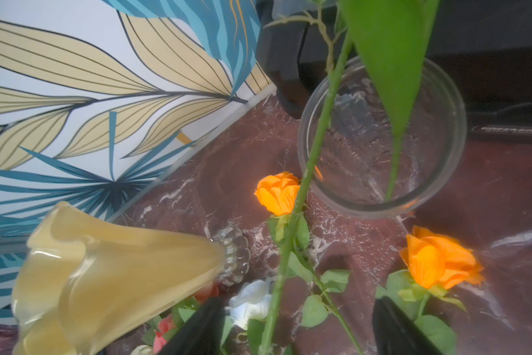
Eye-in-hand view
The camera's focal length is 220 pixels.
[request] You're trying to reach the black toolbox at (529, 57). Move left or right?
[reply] right
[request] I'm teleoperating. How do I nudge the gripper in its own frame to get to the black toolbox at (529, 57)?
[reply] right: 11.8 centimeters; up: 9.1 centimeters; forward: 6.4 centimeters
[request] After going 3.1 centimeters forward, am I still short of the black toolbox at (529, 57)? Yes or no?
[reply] yes
